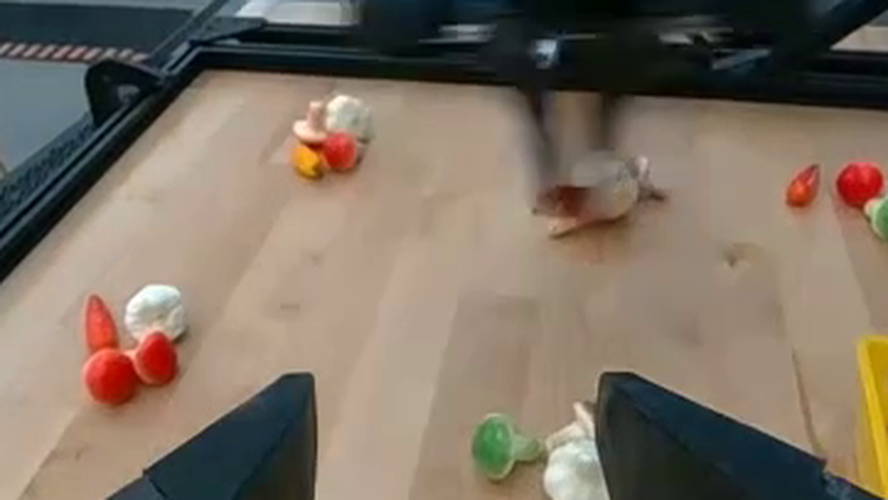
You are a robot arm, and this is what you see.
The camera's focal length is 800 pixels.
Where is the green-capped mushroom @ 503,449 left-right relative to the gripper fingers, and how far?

4.4 cm right

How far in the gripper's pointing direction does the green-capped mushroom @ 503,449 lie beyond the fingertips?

Around 23.0 cm

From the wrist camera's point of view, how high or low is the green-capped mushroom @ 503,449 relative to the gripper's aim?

14.6 cm down

